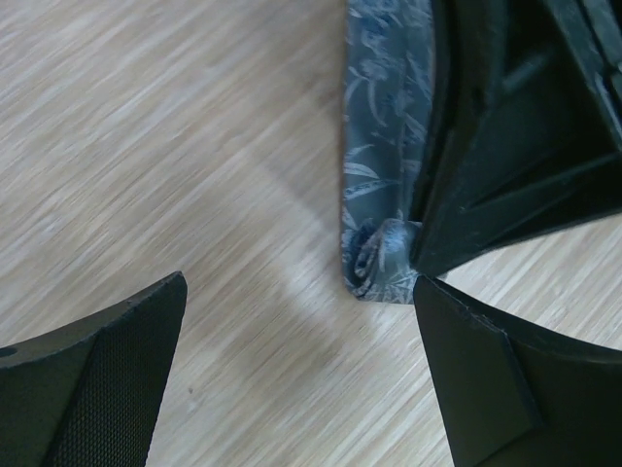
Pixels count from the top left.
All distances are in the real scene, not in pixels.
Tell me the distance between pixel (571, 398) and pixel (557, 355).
Roughly 0.8 centimetres.
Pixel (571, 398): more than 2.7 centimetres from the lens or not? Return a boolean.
true
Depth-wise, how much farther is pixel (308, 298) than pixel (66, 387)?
12.0 centimetres more distance.
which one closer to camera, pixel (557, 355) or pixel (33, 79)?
pixel (557, 355)
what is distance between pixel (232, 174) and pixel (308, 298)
That's roughly 7.3 centimetres.
